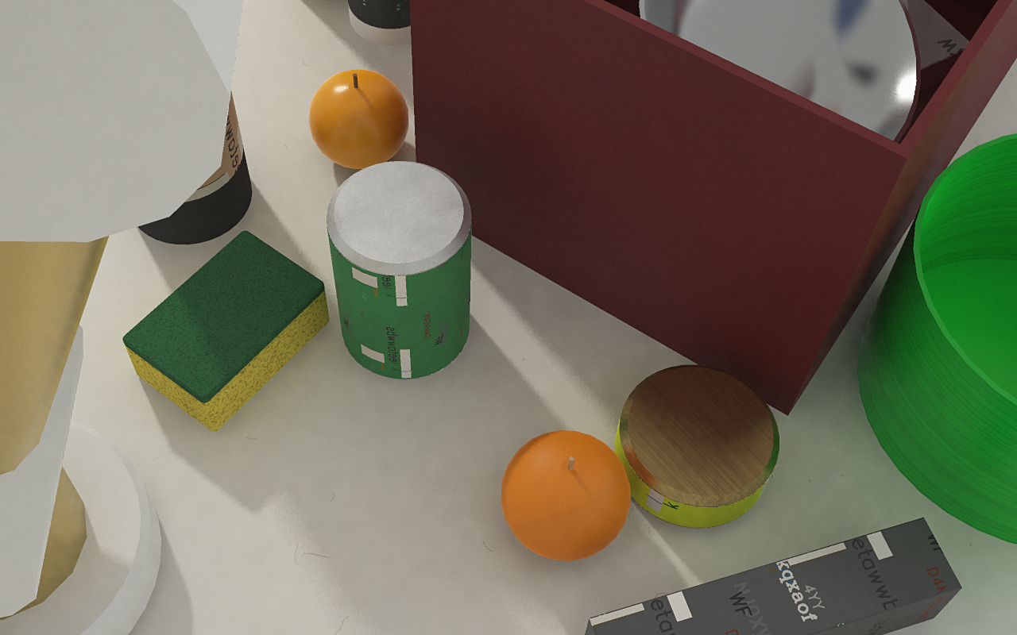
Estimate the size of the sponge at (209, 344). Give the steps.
True size ≈ 10.1 cm
Edges: (161, 392), (293, 263)
Size in the image = √((293 - 161)² + (392 - 263)²) = 185 px
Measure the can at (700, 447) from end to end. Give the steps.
True size ≈ 8.3 cm
Edges: (621, 412), (769, 479)
Size in the image = √((769 - 621)² + (479 - 412)²) = 162 px
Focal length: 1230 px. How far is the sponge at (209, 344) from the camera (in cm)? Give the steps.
Distance = focal length × true size / size in the image = 1230 × 10.1 / 185 = 67.2 cm
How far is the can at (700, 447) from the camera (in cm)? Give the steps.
Distance = focal length × true size / size in the image = 1230 × 8.3 / 162 = 63.0 cm
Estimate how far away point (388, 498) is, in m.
0.658
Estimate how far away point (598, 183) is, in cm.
64.7
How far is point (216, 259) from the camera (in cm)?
69.3
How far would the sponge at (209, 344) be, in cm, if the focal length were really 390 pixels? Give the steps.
Distance = focal length × true size / size in the image = 390 × 10.1 / 185 = 21.3 cm
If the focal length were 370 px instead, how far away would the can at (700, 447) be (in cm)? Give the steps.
Distance = focal length × true size / size in the image = 370 × 8.3 / 162 = 19.0 cm
